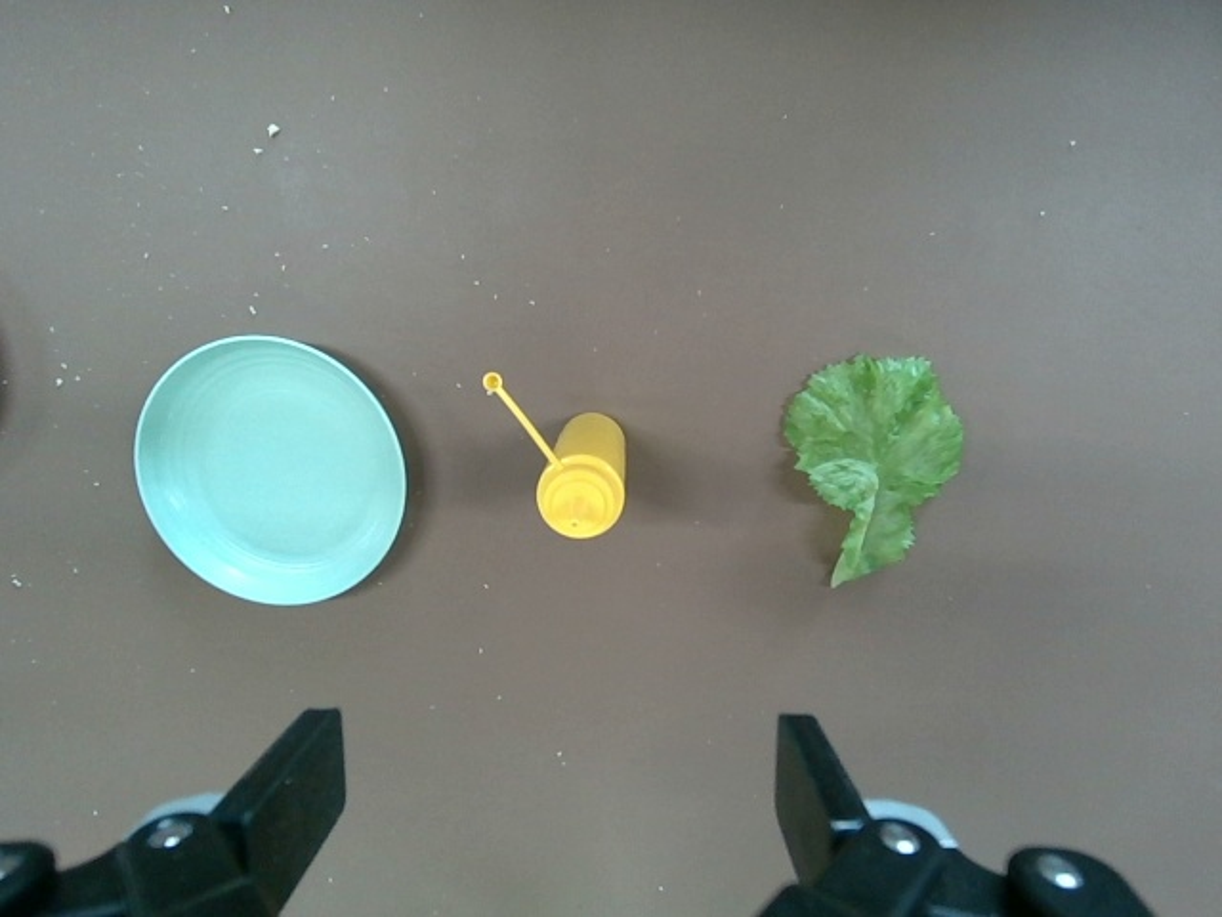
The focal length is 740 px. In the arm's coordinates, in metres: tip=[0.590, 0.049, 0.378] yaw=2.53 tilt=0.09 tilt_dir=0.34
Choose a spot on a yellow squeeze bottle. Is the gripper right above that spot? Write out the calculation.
Yellow squeeze bottle: pixel (579, 495)
Going straight down, the gripper lands at: (614, 489)
Offset right in the image ~ -0.017 m
Offset up in the image ~ -0.001 m
Image right, in the arm's axes = (cos(yaw), sin(yaw)) = (cos(2.53), sin(2.53)) = (-0.819, 0.574)
Image up, in the arm's axes = (-sin(yaw), cos(yaw)) = (-0.574, -0.819)
Move = offset right * image right + offset up * image up = -0.017 * (-0.819, 0.574) + (-0.001) * (-0.574, -0.819) = (0.014, -0.009) m
Target = tip + move = (0.590, 0.049) + (0.014, -0.009) = (0.604, 0.040) m
Length of the move = sqrt(0.014**2 + (-0.009)**2) = 0.017 m
Lined up (within 0.02 m)? 0.017 < 0.02, so yes
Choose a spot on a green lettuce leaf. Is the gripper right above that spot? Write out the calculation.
Green lettuce leaf: pixel (871, 428)
Going straight down, the gripper lands at: (614, 489)
Offset right in the image ~ 0.175 m
Offset up in the image ~ 0.012 m
Image right, in the arm's axes = (cos(yaw), sin(yaw)) = (cos(2.53), sin(2.53)) = (-0.819, 0.574)
Image up, in the arm's axes = (-sin(yaw), cos(yaw)) = (-0.574, -0.819)
Move = offset right * image right + offset up * image up = 0.175 * (-0.819, 0.574) + 0.012 * (-0.574, -0.819) = (-0.150, 0.091) m
Target = tip + move = (0.590, 0.049) + (-0.150, 0.091) = (0.440, 0.140) m
Length of the move = sqrt((-0.150)**2 + 0.091**2) = 0.175 m
Lined up (within 0.02 m)? 0.175 >= 0.02, so no
